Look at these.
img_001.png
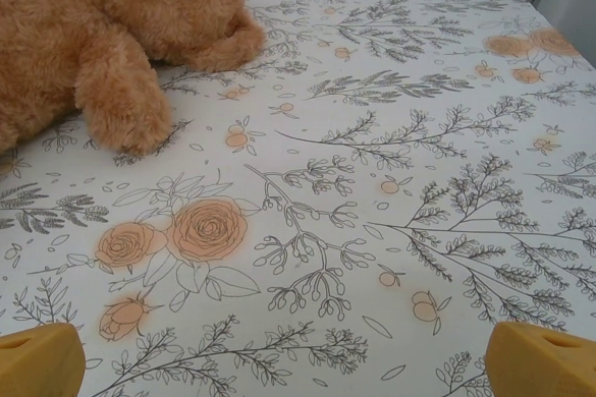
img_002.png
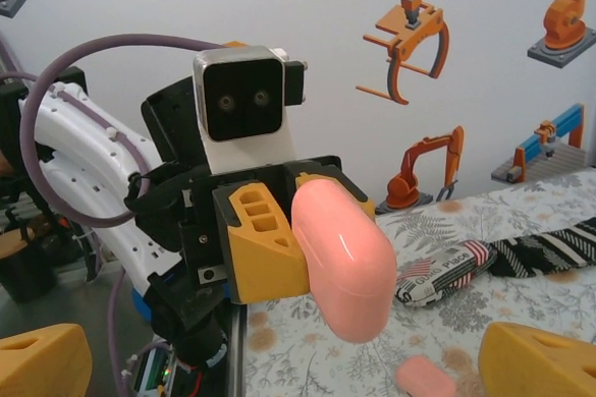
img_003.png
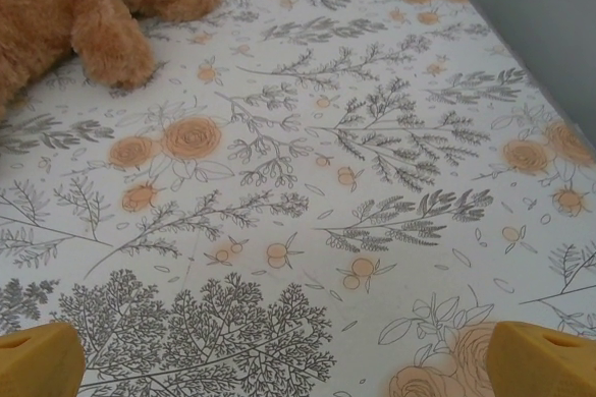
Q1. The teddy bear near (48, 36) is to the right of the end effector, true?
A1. no

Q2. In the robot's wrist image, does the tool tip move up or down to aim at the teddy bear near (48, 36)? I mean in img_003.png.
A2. up

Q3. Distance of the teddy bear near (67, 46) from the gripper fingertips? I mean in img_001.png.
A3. 21.9 centimeters

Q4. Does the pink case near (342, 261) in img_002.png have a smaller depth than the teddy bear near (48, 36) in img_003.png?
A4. yes

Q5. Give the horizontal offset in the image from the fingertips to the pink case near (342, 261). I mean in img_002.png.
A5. 1.8 centimeters to the right

